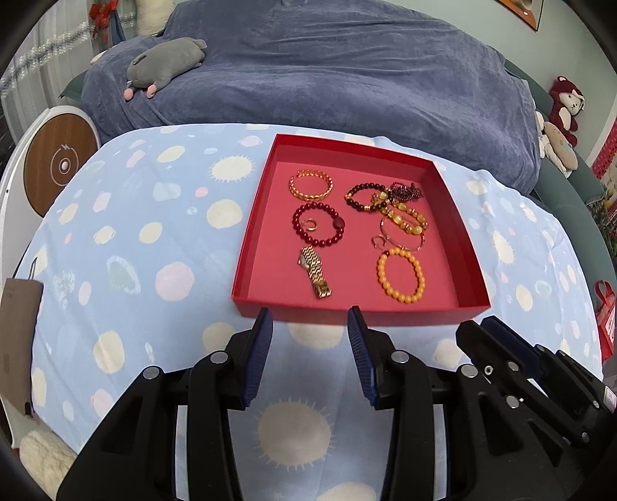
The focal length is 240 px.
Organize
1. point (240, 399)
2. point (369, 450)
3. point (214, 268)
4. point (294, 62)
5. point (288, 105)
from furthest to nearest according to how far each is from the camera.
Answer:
point (294, 62)
point (288, 105)
point (214, 268)
point (369, 450)
point (240, 399)

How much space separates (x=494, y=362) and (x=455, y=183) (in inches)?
15.40

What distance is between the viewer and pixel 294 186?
29.9cm

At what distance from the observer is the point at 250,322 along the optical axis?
0.204 m

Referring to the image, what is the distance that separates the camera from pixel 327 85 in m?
0.708

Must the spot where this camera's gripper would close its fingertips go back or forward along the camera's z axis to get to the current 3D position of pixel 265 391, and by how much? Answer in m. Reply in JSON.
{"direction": "forward", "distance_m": 0.041}

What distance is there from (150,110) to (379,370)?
3.507ft

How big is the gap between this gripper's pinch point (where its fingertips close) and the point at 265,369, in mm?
92

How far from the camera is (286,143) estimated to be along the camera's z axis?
0.310 m

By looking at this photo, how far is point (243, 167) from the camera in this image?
32.8 centimetres

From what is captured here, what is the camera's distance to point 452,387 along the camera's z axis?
63 mm

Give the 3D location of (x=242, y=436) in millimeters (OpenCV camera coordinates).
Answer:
(-55, 153, 146)

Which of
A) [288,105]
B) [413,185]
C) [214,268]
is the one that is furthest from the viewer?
[288,105]

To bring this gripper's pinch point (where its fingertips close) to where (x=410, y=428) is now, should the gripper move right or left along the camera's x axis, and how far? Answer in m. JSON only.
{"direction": "right", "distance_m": 0.027}

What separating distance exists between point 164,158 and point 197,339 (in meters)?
0.318

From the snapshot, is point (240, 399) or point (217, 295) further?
point (217, 295)

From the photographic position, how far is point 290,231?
0.267 m

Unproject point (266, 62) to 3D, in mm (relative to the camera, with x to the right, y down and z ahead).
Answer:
(-203, -898, 857)

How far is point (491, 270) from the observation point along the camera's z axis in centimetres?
26.6

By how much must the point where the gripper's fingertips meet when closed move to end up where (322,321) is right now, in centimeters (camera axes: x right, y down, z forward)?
(1.2, 2.8, 7.1)

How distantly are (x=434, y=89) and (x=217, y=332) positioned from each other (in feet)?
4.162

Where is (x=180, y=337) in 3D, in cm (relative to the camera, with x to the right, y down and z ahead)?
(-11.9, 8.1, 18.6)

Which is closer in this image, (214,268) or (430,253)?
(214,268)

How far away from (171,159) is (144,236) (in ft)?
0.549

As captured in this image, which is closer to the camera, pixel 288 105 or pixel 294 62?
pixel 288 105

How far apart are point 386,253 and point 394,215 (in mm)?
62

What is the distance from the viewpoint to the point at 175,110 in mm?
686
